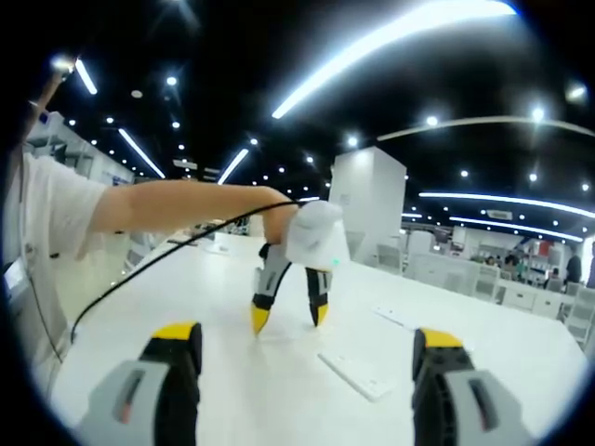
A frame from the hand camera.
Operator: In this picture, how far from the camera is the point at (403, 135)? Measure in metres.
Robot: Roughly 2.56 m.
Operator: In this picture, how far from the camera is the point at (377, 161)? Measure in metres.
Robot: Roughly 2.73 m.
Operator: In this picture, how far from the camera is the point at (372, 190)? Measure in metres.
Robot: Roughly 2.70 m.
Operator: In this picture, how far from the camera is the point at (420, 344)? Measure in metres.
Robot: Roughly 0.08 m.
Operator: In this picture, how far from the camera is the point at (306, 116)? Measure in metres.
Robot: Roughly 2.64 m.
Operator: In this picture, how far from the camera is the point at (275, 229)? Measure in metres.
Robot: Roughly 0.27 m.
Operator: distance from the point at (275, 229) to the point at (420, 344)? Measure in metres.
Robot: Estimated: 0.22 m.
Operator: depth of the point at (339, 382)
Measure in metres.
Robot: 0.18 m, roughly.
